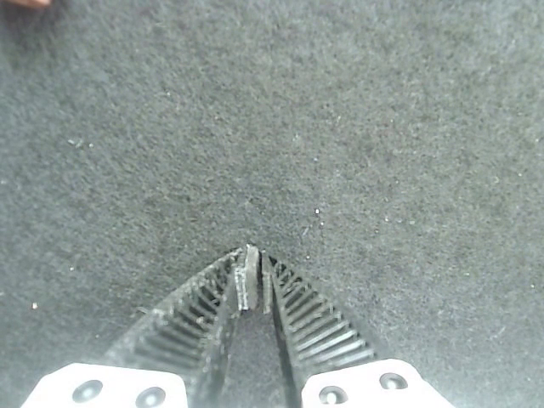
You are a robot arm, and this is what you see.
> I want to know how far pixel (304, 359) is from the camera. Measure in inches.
3.4 inches
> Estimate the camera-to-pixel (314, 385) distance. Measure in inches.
3.0 inches
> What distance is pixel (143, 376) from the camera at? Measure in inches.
3.0 inches
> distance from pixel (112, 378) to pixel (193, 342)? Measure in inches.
0.8 inches
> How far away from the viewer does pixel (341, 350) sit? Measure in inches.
3.5 inches
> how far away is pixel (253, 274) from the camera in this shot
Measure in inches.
4.9 inches
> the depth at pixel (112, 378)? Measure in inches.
2.9 inches
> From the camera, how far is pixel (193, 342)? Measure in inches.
3.5 inches
